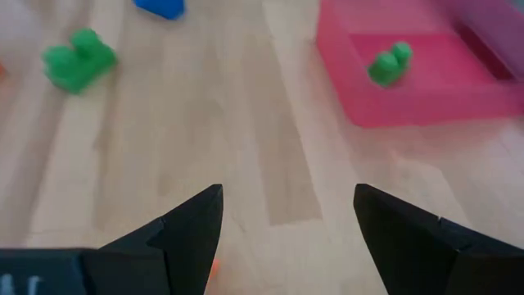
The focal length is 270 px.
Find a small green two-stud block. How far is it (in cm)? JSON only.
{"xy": [77, 64], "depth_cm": 25.8}
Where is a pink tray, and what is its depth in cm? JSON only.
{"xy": [448, 89], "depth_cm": 23.9}
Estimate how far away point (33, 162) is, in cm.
22.0
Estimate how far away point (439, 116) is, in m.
0.28
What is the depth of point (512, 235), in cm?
23.7
